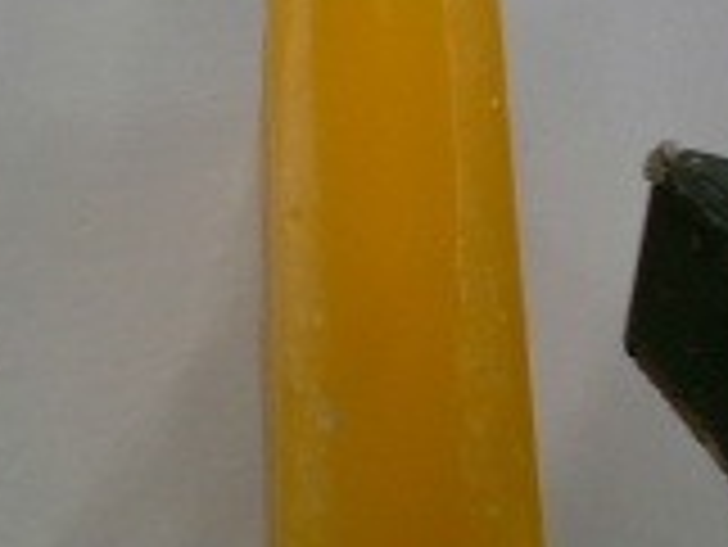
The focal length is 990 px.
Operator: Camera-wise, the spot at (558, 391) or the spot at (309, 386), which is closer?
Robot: the spot at (309, 386)
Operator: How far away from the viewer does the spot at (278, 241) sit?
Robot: approximately 11.8 cm
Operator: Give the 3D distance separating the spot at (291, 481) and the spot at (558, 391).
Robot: approximately 8.7 cm
